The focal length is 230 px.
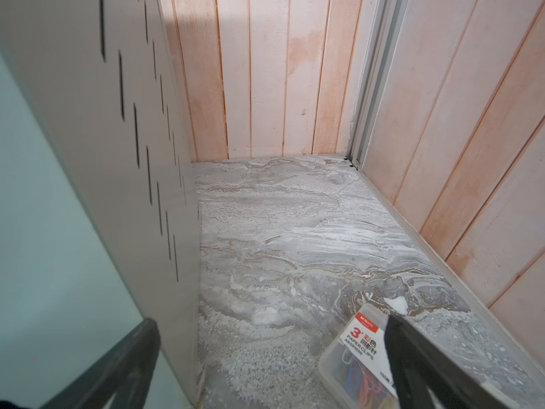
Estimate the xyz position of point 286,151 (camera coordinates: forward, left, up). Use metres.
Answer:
(0.507, -0.031, 0.110)

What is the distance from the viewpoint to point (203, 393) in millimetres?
169

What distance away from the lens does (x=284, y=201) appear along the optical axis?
0.350 metres

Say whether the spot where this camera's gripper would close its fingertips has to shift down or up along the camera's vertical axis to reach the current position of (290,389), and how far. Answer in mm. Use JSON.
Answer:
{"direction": "down", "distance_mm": 80}

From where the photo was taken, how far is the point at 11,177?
0.051 m

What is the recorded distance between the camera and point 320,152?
52.2 centimetres

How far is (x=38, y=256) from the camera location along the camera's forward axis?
2.53 inches

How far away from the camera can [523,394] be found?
0.177 meters

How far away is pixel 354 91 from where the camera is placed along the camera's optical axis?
46.2 centimetres

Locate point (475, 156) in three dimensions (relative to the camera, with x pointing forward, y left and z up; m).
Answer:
(0.287, -0.251, 0.056)

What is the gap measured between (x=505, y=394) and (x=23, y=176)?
29.7 cm

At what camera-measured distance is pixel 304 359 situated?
7.41 inches

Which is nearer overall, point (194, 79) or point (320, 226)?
point (320, 226)

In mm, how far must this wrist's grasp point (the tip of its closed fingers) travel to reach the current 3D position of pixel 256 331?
123

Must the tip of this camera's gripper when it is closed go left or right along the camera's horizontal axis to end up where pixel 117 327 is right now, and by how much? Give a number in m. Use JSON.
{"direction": "left", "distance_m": 0.057}

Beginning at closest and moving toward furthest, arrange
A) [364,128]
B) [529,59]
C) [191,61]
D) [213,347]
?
1. [213,347]
2. [529,59]
3. [191,61]
4. [364,128]

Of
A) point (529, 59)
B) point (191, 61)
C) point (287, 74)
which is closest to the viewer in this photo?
point (529, 59)

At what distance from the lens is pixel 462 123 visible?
300mm

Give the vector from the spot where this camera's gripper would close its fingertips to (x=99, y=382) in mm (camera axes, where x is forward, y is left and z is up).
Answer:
(-32, 45, 2)

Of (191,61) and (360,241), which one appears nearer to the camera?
(360,241)

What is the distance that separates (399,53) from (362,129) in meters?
0.131

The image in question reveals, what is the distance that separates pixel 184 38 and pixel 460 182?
46.1cm

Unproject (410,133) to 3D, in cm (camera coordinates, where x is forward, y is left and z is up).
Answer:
(38.3, -22.9, 11.1)

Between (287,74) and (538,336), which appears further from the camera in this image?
(287,74)

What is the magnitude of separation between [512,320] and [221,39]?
1.737 feet

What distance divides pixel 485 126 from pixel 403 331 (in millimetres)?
307

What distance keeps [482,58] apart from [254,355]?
38.9 cm
